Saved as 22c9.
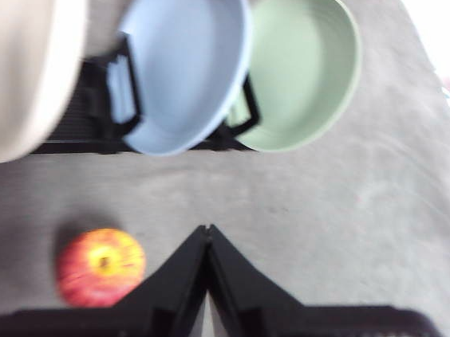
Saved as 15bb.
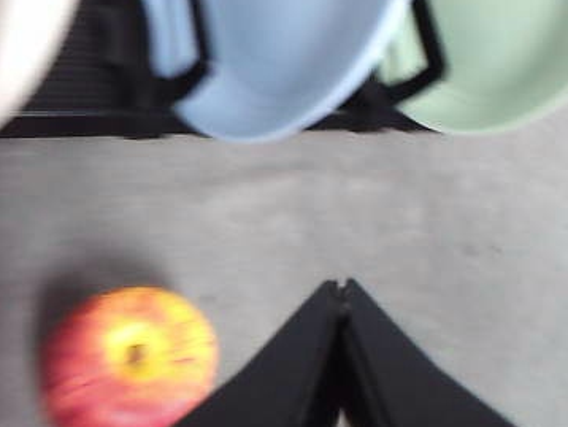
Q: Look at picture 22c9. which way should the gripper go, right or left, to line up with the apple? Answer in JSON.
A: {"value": "left"}
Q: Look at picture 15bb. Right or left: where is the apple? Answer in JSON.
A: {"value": "left"}
